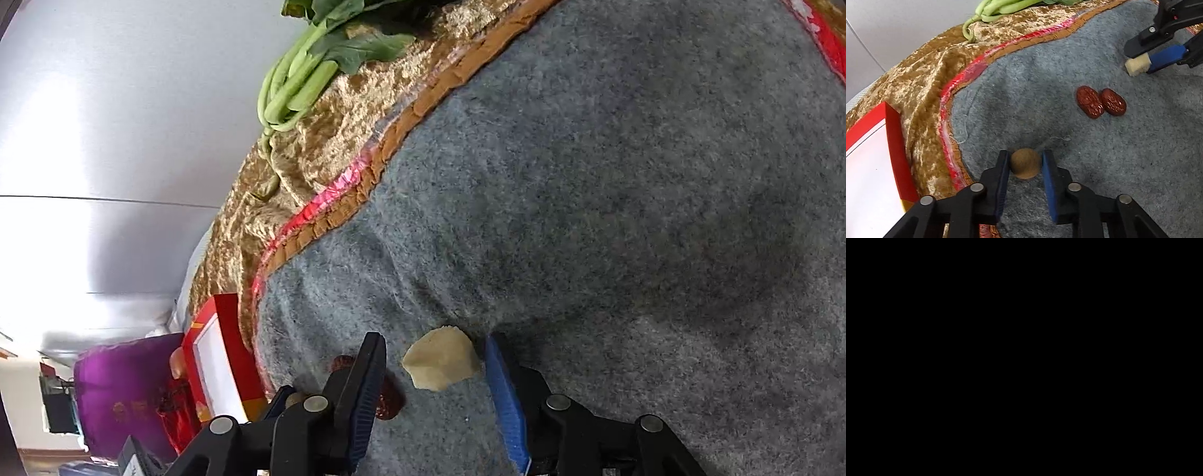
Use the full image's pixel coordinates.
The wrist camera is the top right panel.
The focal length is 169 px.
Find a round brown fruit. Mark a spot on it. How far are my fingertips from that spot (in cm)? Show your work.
Where the fingertips would meet: pixel (1025, 155), depth ≈ 13.1 cm
Round brown fruit: pixel (1025, 164), depth ≈ 11.0 cm
Forward = object depth − fingertip depth = 11.0 − 13.1 = -2.1 cm
Right of the fingertips ≈ 0.1 cm
Down from the fingertips ≈ 0.1 cm
Distance = √(forward² + right² + down²) = √((-2.1)² + 0.1² + 0.1²) = 2.1 cm
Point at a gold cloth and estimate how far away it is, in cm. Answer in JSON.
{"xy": [923, 79], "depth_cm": 18.0}
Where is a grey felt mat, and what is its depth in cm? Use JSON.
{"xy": [1156, 150], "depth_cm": 10.9}
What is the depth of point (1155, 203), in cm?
8.6
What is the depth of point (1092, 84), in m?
0.15
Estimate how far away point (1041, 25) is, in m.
0.21
